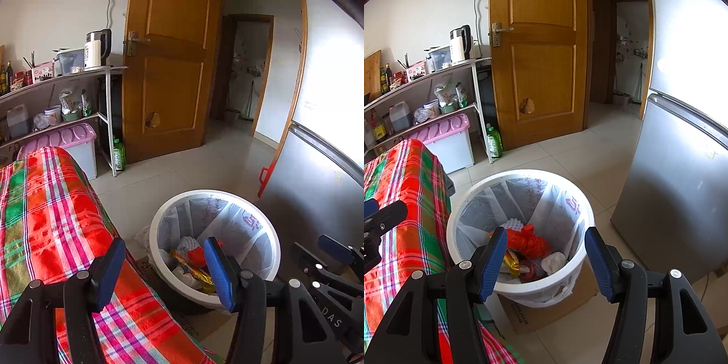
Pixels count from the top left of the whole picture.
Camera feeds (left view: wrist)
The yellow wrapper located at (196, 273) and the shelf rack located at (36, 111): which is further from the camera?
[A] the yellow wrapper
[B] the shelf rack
[B]
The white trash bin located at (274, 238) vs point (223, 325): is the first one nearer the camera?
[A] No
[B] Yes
[B]
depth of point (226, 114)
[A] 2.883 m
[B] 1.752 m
[A]
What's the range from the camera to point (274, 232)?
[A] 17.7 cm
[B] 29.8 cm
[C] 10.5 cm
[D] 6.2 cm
[B]
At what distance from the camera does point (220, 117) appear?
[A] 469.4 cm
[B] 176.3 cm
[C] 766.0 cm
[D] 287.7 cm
[D]
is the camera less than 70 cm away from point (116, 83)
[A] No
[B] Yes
[A]
